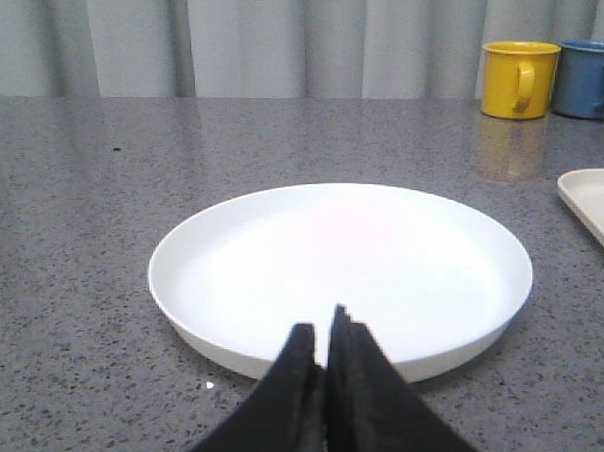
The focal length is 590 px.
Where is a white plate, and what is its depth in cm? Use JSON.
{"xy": [343, 263], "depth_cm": 32.0}
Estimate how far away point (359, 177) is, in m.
0.46
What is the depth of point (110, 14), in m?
0.67
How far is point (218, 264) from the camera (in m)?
0.32
